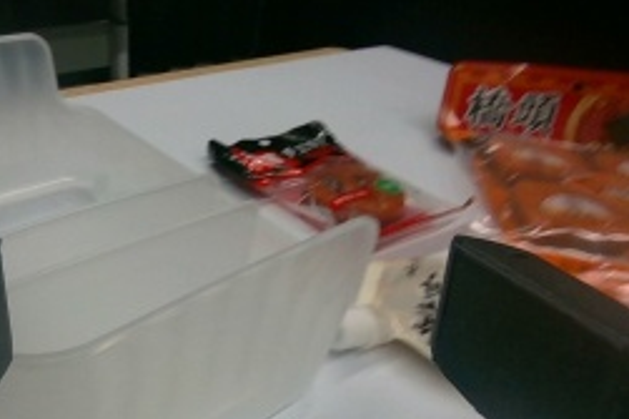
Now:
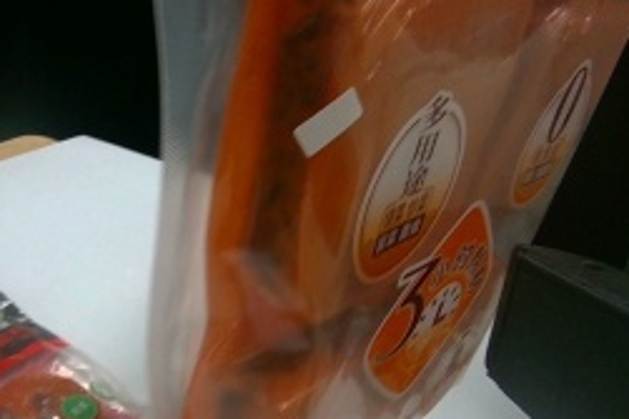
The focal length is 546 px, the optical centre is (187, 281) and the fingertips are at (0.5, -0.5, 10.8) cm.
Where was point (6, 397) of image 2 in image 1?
[332, 173]
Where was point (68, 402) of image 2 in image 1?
[379, 182]
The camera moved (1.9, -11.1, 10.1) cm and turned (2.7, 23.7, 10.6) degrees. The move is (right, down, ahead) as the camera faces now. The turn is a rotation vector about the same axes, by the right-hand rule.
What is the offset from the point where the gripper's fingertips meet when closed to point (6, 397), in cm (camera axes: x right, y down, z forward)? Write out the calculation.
In image 1: (332, 173)
Lens distortion: small
Without the rotation = (332, 173) rotated by (-2.7, -23.7, -10.6) degrees = (84, 198)
Disparity in y = 198 − 397 = -199 px
Pixels from centre = 198 − 281 = -83 px
Depth = (focal length × move down − pixels from centre × move ahead) ÷ disparity = (546 × (-11.1) − (-83) × 10.1) ÷ (-199) = (-6060.6 − (-838.3)) ÷ (-199) = -5222.3 ÷ (-199) = 26.2 cm
Right of the camera = (x − centre x) × depth ÷ focal length = (6 − 187) × 26.2 ÷ 546 = -8.7 cm
Down from the camera = (y − centre y) × depth ÷ focal length = (397 − 281) × 26.2 ÷ 546 = 5.6 cm
From the fingertips = (right, down, depth) − fingertips = (-8.7, 5.6, 26.2) − (0.5, -0.5, 10.8) = (-9.2, 6.1, 15.4) cm
If I closed now, would that point be between the fingertips? no
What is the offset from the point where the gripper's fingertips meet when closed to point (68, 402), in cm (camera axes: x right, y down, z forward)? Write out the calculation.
In image 1: (379, 182)
Lens distortion: small
Without the rotation = (379, 182) rotated by (-2.7, -23.7, -10.6) degrees = (129, 201)
Disparity in y = 201 − 402 = -201 px
Pixels from centre = 201 − 281 = -80 px
Depth = (focal length × move down − pixels from centre × move ahead) ÷ disparity = (546 × (-11.1) − (-80) × 10.1) ÷ (-201) = (-6060.6 − (-808)) ÷ (-201) = -5252.6 ÷ (-201) = 26.1 cm
Right of the camera = (x − centre x) × depth ÷ focal length = (68 − 187) × 26.1 ÷ 546 = -5.7 cm
Down from the camera = (y − centre y) × depth ÷ focal length = (402 − 281) × 26.1 ÷ 546 = 5.8 cm
From the fingertips = (right, down, depth) − fingertips = (-5.7, 5.8, 26.1) − (0.5, -0.5, 10.8) = (-6.2, 6.3, 15.3) cm
If I closed now, would that point be between the fingertips? no
